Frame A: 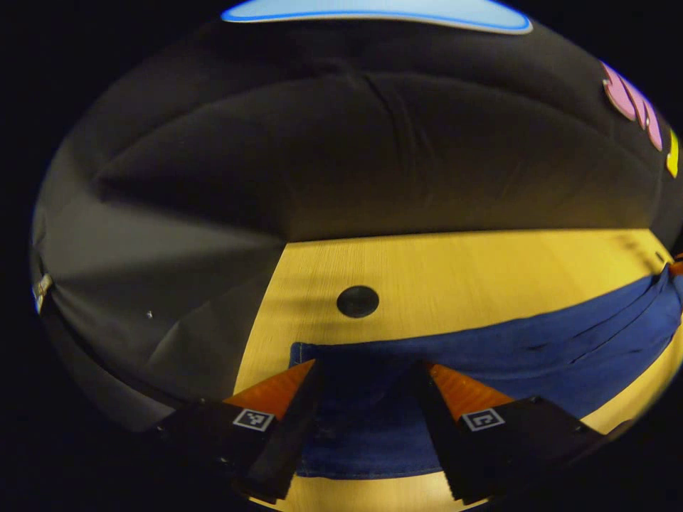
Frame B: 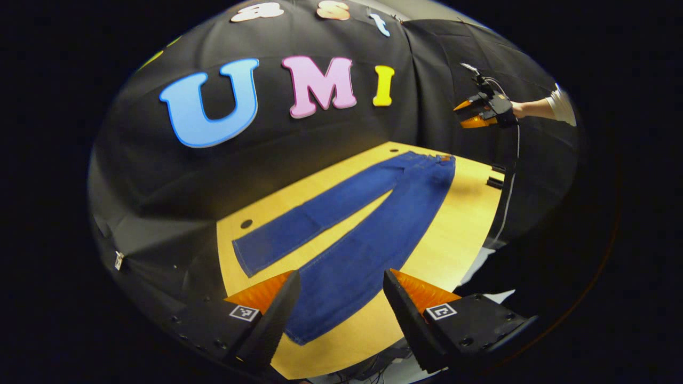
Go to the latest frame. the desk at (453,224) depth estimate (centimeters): 39.1
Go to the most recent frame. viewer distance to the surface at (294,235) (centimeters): 46.2
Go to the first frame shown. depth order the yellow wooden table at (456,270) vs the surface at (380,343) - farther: yellow wooden table at (456,270)
